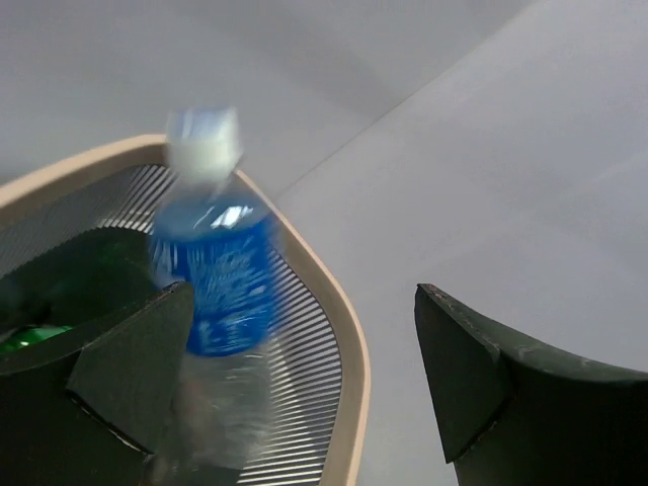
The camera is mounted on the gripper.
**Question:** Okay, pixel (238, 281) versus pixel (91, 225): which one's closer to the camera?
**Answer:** Pixel (238, 281)

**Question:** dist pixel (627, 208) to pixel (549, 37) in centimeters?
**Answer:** 24.1 cm

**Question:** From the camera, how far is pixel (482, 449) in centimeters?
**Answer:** 8.7 cm

